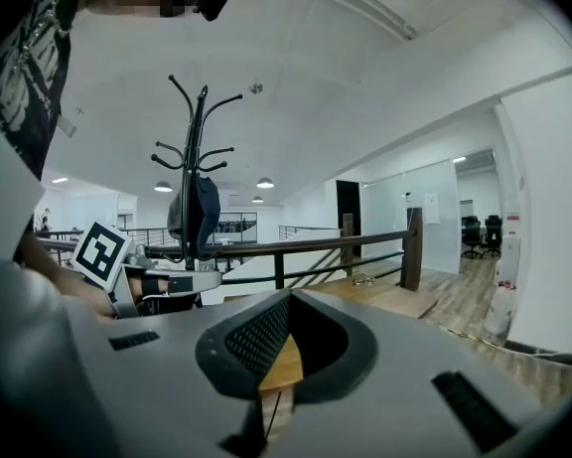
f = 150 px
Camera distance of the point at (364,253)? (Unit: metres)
Close to 4.31 m.
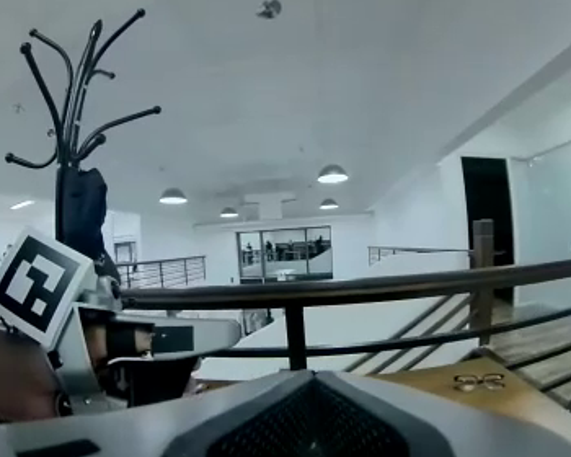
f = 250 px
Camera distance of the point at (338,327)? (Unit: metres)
Close to 2.06 m.
